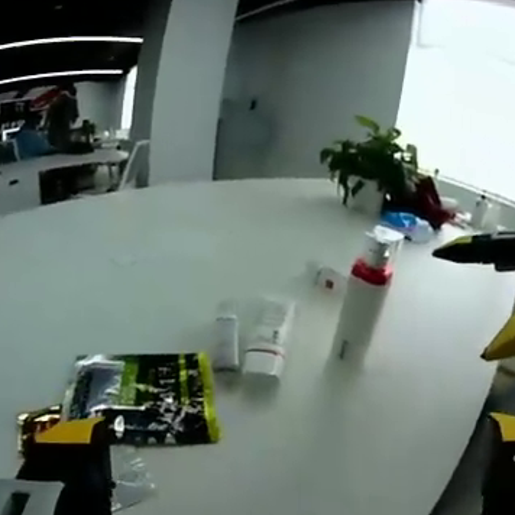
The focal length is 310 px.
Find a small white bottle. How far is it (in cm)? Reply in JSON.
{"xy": [372, 271], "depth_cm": 29.5}
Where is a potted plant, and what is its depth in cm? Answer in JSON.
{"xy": [372, 169], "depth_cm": 98.4}
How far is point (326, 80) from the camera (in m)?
2.496
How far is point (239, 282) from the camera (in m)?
0.498
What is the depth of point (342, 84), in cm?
242.5
